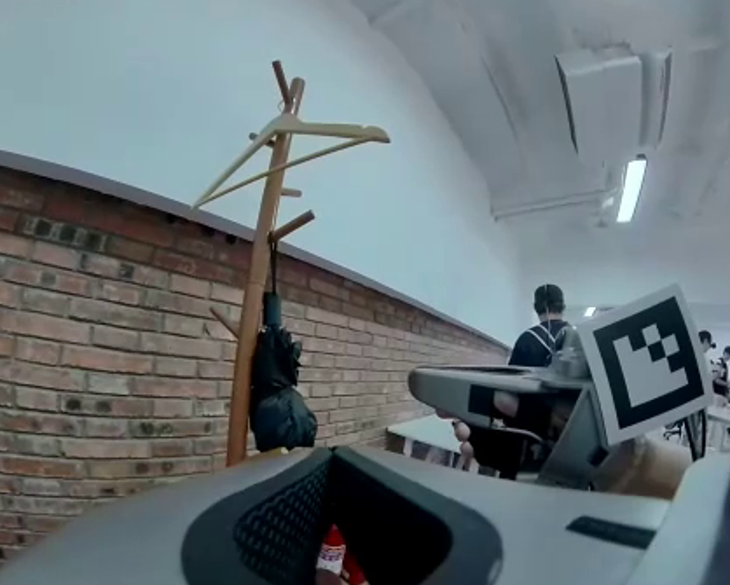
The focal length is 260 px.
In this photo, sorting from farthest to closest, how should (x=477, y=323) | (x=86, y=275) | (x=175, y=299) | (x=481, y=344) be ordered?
(x=481, y=344), (x=477, y=323), (x=175, y=299), (x=86, y=275)

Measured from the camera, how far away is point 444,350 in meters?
1.932

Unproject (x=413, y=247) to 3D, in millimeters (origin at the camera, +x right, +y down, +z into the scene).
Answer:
(242, -230, 1339)

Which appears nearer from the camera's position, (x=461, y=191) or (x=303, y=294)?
(x=303, y=294)

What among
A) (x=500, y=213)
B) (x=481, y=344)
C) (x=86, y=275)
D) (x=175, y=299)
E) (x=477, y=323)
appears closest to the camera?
(x=86, y=275)

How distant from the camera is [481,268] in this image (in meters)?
2.378

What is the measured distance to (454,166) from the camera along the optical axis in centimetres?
210.6

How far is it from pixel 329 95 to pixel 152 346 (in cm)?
111.4

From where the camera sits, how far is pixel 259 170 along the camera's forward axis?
26.82 inches

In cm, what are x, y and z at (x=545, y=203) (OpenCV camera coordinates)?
(217.4, -109.6, 289.9)

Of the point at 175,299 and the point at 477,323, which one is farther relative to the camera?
the point at 477,323

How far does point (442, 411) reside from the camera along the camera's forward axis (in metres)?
0.169

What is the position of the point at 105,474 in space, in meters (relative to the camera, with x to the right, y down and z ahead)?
(-0.638, 0.444, 0.370)

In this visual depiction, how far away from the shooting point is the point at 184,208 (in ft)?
1.793

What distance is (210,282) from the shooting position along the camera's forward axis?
685mm

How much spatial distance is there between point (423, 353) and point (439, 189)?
42.73 inches

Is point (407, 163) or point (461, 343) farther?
point (461, 343)

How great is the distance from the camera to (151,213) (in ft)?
1.846

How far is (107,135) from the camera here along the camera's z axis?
371 millimetres

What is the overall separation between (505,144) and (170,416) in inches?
133.08

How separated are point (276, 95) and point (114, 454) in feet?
3.830

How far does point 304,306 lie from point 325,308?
10.7cm

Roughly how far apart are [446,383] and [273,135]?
21.05 inches
